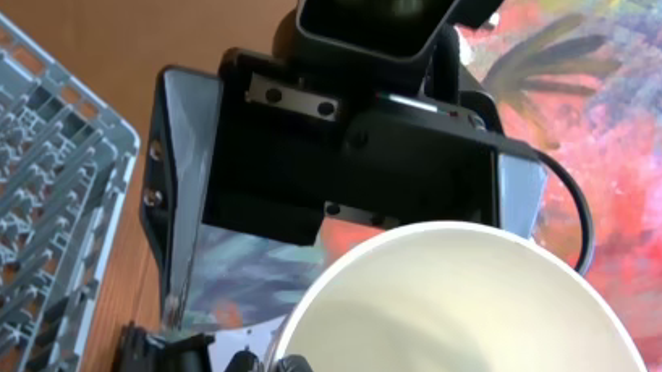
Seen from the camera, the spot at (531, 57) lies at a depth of 98.7 cm.
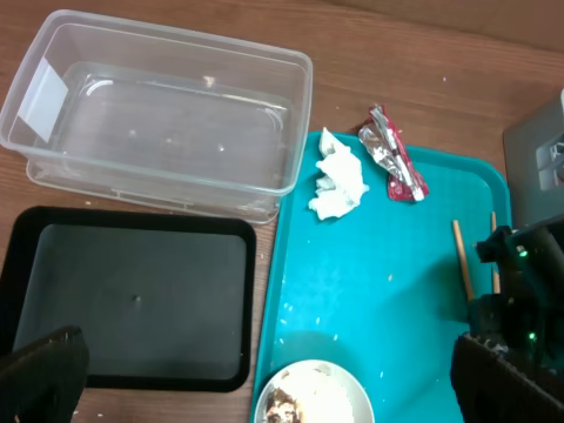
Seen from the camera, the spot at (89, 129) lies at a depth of 49.7 cm.
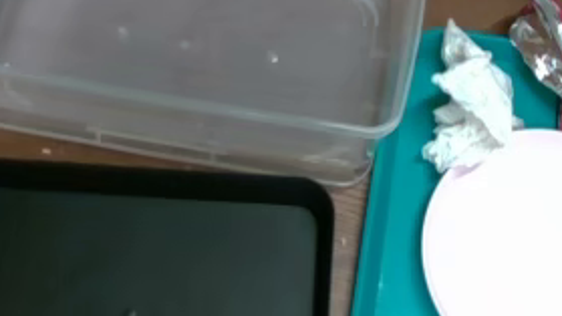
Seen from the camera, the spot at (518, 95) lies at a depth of 50.1 cm.
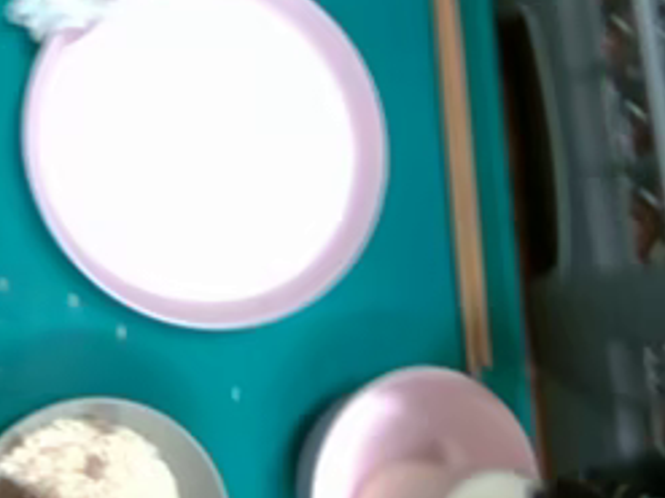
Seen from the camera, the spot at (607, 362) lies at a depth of 47.7 cm.
